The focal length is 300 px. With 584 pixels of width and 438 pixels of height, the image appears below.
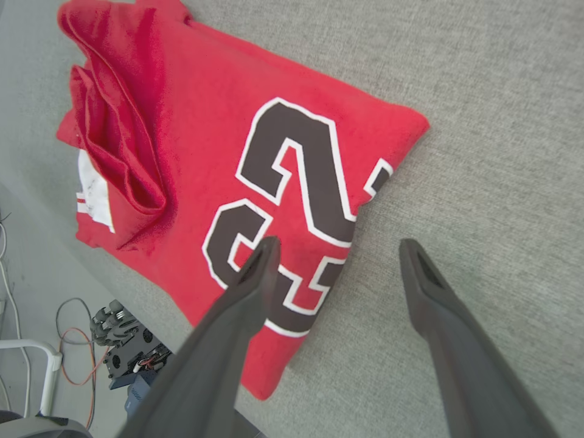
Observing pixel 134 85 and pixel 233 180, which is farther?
pixel 134 85

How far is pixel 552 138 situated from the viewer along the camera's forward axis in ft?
0.342

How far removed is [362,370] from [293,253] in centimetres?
7.3

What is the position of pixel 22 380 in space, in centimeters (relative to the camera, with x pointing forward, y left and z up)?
(123.1, 105.4, -63.2)

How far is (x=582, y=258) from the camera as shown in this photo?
0.326 ft

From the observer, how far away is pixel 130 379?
56.0cm

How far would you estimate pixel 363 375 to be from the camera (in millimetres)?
148

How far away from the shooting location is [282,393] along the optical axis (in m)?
0.179

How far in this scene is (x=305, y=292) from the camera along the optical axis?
0.132 m

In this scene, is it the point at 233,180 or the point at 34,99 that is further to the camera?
the point at 34,99

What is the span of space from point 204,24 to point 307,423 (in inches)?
9.70

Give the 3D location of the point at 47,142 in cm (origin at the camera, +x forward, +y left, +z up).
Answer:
(32.6, 25.0, 7.9)

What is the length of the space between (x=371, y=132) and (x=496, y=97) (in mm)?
55

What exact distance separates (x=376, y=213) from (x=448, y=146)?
0.044 metres

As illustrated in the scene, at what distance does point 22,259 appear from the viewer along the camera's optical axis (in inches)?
50.71

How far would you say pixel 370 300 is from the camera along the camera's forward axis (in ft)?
0.471

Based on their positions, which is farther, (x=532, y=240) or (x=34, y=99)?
(x=34, y=99)

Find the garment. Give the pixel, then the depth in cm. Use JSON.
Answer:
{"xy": [212, 152], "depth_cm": 15.7}
